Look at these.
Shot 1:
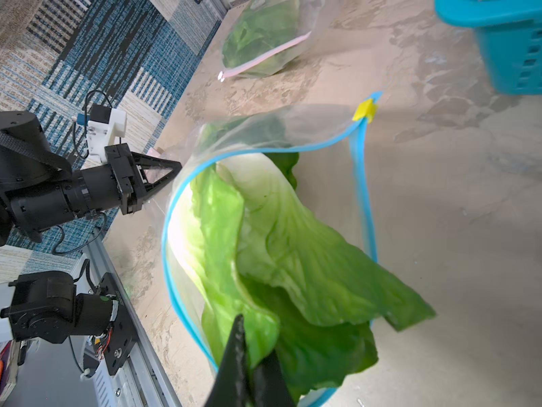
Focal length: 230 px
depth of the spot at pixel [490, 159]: 8.3 in
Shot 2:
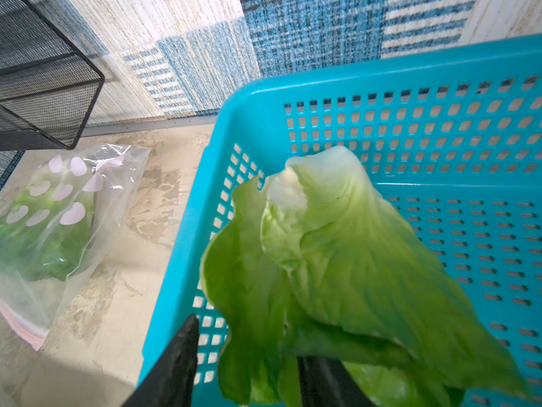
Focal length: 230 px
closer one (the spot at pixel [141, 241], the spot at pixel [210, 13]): the spot at pixel [210, 13]
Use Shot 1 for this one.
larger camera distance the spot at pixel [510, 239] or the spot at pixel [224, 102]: the spot at pixel [224, 102]
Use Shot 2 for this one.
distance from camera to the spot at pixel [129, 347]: 9.5 in
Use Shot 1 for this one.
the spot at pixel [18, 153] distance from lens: 8.2 in
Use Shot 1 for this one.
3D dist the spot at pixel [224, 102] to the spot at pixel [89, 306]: 17.2 in
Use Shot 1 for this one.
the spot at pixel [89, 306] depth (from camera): 14.3 in
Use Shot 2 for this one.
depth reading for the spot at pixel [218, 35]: 10.7 in
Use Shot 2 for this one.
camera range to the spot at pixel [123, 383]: 9.0 in
